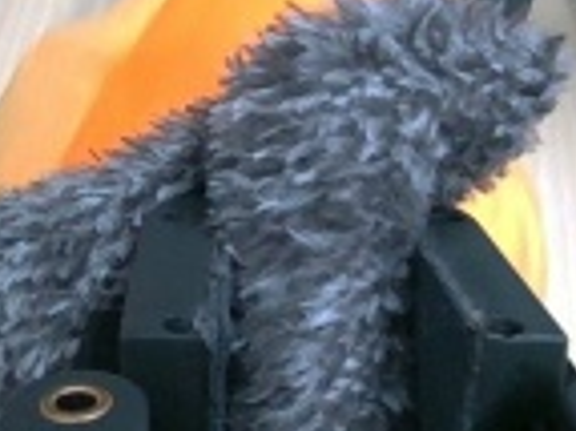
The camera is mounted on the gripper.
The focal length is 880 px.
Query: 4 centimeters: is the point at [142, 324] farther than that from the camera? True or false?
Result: true
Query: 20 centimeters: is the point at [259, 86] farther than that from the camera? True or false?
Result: false
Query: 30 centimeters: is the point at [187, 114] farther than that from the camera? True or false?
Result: false
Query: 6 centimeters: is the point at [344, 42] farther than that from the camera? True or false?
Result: true
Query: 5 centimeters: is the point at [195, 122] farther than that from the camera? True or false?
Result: true
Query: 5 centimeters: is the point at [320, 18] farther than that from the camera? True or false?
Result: true
